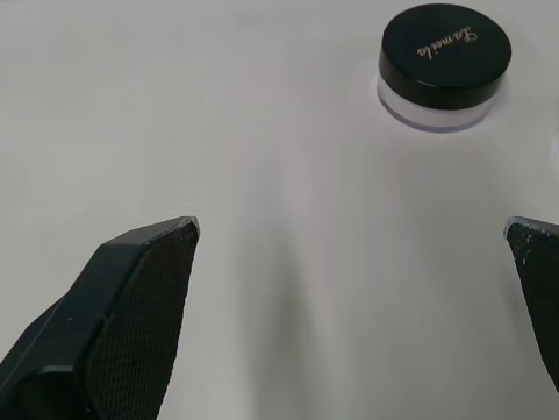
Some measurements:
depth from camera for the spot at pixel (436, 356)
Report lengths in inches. About 4.9 in
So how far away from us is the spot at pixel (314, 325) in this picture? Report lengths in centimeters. About 13.9 cm
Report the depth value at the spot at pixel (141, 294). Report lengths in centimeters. About 7.2 cm
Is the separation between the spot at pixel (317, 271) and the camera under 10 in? Yes
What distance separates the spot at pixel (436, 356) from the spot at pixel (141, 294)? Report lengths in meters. About 0.088 m
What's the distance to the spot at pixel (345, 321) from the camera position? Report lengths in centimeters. About 13.9 cm
